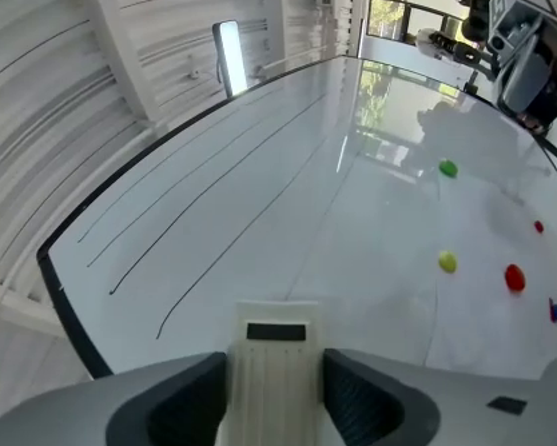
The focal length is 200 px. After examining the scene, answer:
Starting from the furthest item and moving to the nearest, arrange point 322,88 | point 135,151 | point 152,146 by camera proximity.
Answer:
point 135,151 → point 322,88 → point 152,146

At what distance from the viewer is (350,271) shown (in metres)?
0.17

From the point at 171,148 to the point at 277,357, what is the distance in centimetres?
35.7

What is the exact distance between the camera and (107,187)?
0.898ft

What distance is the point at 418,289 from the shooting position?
0.16m

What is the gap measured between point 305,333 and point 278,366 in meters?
0.03

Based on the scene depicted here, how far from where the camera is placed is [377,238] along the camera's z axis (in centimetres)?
19.2

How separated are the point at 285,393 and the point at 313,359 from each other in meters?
0.03

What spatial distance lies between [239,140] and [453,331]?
36.4cm

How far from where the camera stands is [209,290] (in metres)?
0.16

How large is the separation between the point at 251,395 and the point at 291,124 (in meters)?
0.37

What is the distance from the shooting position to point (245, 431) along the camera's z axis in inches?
3.05

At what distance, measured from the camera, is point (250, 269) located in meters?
0.18

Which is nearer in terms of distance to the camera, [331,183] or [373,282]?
[373,282]

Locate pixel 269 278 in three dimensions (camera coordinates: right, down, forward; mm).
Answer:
(-8, 48, 170)

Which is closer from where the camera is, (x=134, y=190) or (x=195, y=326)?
(x=195, y=326)

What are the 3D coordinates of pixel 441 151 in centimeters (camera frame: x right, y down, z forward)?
(28.6, -13.3, 29.6)

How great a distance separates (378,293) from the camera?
15.7 centimetres

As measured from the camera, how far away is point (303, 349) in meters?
0.10

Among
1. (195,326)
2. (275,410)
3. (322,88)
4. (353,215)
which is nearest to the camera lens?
(275,410)

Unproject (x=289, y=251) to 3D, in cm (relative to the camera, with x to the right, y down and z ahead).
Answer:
(1.0, 2.7, 18.6)

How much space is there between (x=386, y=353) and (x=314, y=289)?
0.08 m

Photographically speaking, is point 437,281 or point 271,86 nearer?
point 437,281
